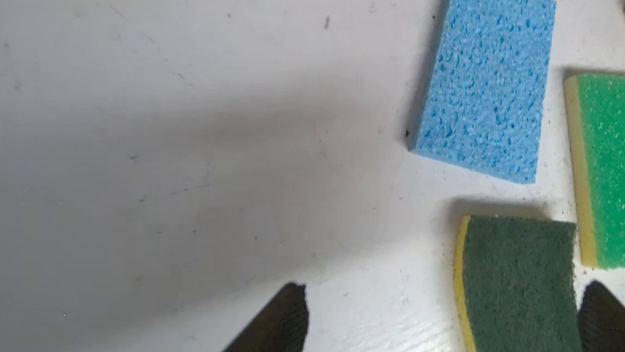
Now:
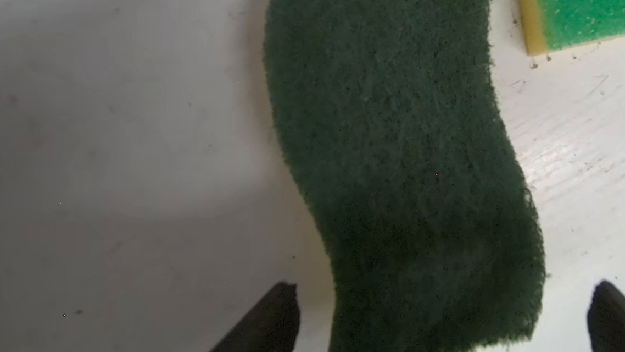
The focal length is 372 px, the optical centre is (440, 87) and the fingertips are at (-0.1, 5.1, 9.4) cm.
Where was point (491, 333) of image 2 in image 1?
out of view
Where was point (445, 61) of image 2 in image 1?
[551, 271]
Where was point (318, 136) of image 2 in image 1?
[488, 308]
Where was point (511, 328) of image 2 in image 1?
out of view
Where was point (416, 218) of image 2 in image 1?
out of view
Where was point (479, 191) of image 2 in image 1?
out of view
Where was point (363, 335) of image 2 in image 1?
out of view
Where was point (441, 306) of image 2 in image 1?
out of view
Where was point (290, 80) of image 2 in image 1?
[478, 273]
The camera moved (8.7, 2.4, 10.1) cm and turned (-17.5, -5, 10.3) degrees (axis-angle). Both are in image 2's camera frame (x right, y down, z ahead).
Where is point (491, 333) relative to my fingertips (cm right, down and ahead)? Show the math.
Match in image 1: out of view, so can't triangulate
Depth by eye ≈ 11.5 cm
Right of the camera ≈ 1.6 cm
Down from the camera ≈ 7.1 cm
From the fingertips = (right, down, depth) - fingertips = (1.6, 7.1, 11.5) - (-0.1, 5.1, 9.4) = (1.7, 2.0, 2.1) cm
Between the fingers? no
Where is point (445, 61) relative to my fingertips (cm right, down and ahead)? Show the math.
Match in image 1: (551, 271)
Lens distortion: small
Corrected for the turn = (551, 271) rotated by (17.5, 5, -10.3) degrees = (596, 125)
Disparity in x = 596 - 445 = 151 px
Pixels from centre = 596 - 440 = 156 px
Depth = (focal length · move right - pixels from centre · move ahead) / disparity = (372 · 8.7 - 156 · 10.1) / 151 = (3236.4 - 1575.6) / 151 = 1660.8 / 151 = 11.0 cm
Right of the camera = (x - centre x) · depth / focal length = (445 - 440) · 11.0 / 372 = 0.1 cm
Down from the camera = (y - centre y) · depth / focal length = (61 - 87) · 11.0 / 372 = -0.8 cm
From the fingertips = (right, down, depth) - fingertips = (0.1, -0.8, 11.0) - (-0.1, 5.1, 9.4) = (0.2, -5.9, 1.6) cm
Between the fingers? no
